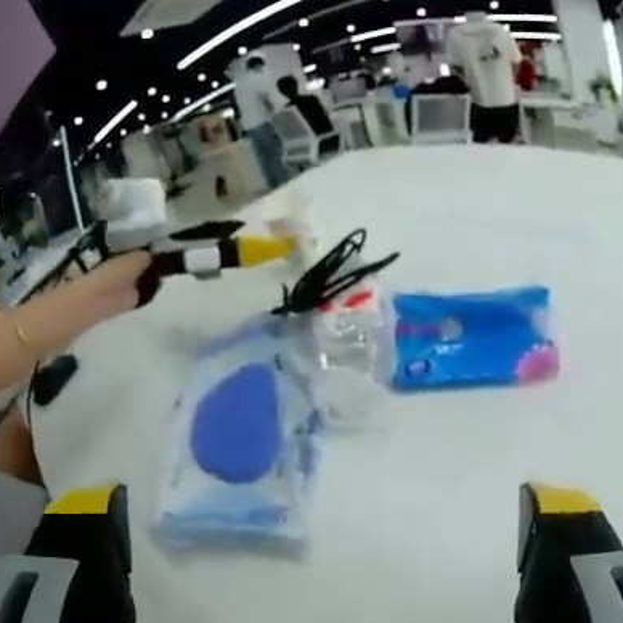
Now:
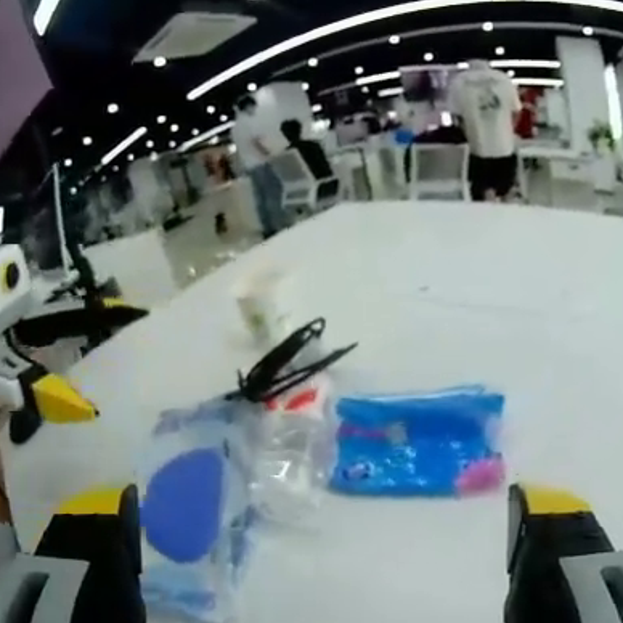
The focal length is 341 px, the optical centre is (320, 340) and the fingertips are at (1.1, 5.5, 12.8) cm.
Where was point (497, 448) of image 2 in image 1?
[548, 337]
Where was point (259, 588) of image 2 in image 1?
[330, 495]
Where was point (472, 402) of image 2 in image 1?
[519, 295]
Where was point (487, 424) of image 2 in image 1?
[534, 317]
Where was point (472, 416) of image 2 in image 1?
[520, 309]
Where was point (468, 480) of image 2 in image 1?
[526, 369]
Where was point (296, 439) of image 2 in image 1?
[359, 333]
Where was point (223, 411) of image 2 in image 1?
[271, 327]
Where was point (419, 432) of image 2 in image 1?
[474, 326]
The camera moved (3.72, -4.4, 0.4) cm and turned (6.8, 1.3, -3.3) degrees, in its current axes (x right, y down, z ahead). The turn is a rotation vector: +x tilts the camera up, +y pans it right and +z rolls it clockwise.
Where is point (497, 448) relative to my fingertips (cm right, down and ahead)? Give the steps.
In image 1: (548, 337)
Lens distortion: too large to triangulate
Depth ~ 21.1 cm
Right of the camera ~ 12.6 cm
Down from the camera ~ 7.7 cm
From the fingertips = (right, down, depth) - fingertips = (12.6, 7.7, 21.1) - (1.1, 5.5, 12.8) = (11.5, 2.2, 8.3) cm
Between the fingers? no
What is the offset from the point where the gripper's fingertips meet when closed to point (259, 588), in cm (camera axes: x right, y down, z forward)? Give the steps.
In image 1: (330, 495)
Lens distortion: too large to triangulate
Depth ~ 17.7 cm
Right of the camera ~ -4.0 cm
Down from the camera ~ 16.2 cm
From the fingertips = (right, down, depth) - fingertips = (-4.0, 16.2, 17.7) - (1.1, 5.5, 12.8) = (-5.1, 10.7, 4.9) cm
Between the fingers? no
